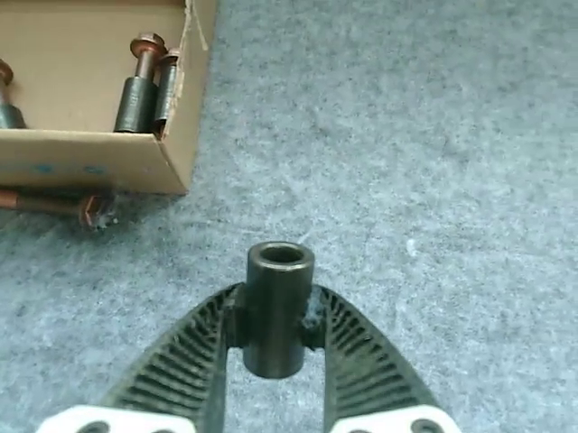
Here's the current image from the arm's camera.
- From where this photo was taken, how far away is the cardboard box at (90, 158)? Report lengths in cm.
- Looks like 18.1 cm.
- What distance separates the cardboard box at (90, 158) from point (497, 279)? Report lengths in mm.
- approx 198 mm
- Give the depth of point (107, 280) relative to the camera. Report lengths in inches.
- Point (107, 280) sits about 7.8 in away.
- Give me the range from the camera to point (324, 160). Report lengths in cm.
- I'd estimate 22.4 cm.
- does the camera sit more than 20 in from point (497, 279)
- No.
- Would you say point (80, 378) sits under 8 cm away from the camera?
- No.
